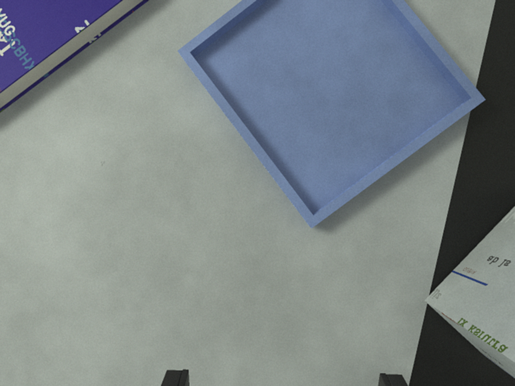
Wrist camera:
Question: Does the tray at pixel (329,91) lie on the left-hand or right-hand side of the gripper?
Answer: right

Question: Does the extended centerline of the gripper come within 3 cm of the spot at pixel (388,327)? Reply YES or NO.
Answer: NO

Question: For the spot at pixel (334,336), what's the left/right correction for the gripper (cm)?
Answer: 3.2 right

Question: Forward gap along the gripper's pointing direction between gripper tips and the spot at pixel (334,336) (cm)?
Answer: 5.9

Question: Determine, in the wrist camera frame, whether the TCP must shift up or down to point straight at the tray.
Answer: up

